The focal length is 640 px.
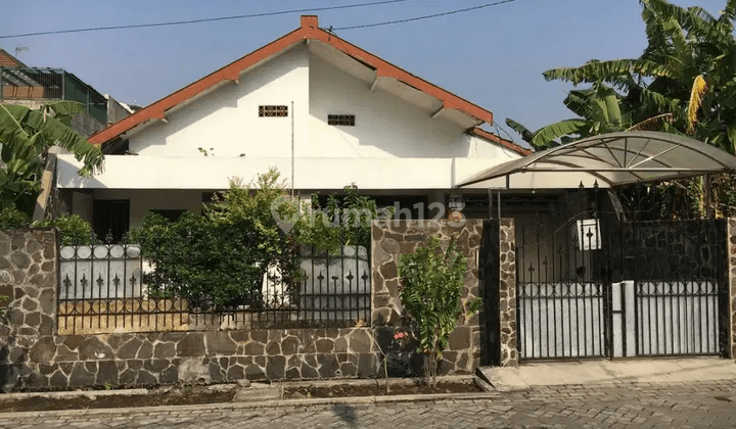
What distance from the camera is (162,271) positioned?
362 inches

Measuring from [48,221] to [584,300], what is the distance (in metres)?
10.7

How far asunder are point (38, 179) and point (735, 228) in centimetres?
1396

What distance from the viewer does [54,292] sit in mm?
8859

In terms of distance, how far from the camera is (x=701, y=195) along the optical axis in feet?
44.8

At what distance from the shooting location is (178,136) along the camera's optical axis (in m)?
16.5

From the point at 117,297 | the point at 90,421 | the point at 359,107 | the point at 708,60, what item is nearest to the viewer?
the point at 90,421

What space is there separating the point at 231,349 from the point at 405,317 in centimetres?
252

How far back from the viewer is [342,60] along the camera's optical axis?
16.4 metres

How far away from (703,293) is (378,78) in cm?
898

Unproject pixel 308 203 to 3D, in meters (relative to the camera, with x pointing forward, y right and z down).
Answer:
(14.10, -1.31, -0.24)

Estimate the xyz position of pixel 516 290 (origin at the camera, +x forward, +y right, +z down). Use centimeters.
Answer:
(945, 219, 112)

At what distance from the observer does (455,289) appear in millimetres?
8656

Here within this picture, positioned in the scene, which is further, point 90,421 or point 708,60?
point 708,60

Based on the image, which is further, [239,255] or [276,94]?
[276,94]

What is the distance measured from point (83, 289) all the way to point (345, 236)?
3980mm

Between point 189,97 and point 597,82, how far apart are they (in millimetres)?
10145

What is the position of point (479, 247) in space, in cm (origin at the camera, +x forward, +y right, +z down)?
(966, 169, 50)

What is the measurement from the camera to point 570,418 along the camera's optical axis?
23.9 feet

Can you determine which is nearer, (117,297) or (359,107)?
(117,297)

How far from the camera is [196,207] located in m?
17.0

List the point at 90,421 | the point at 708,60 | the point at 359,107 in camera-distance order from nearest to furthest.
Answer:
the point at 90,421 < the point at 708,60 < the point at 359,107

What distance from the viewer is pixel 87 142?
1348 cm
